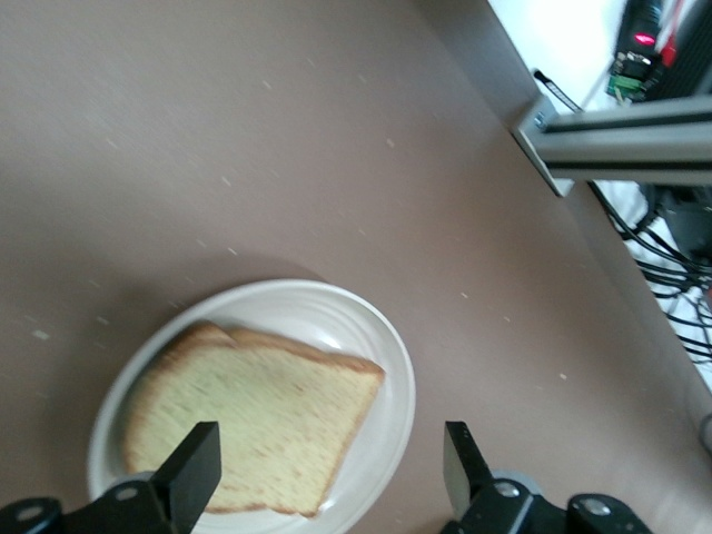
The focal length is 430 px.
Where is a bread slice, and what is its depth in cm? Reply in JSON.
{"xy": [287, 401], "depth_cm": 26.7}
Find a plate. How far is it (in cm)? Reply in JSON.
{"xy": [317, 314], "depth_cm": 27.8}
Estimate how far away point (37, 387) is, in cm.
22.0
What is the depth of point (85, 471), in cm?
24.0
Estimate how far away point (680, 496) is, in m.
0.67
